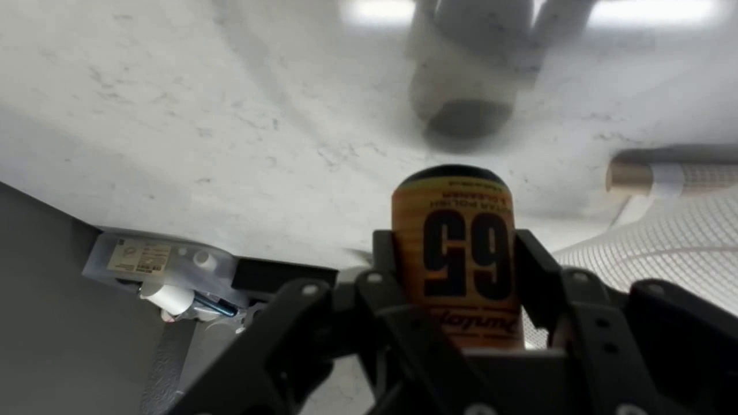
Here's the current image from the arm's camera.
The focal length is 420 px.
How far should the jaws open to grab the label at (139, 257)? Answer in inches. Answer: 1.3 in.
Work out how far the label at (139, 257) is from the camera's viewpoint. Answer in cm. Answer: 43.0 cm.
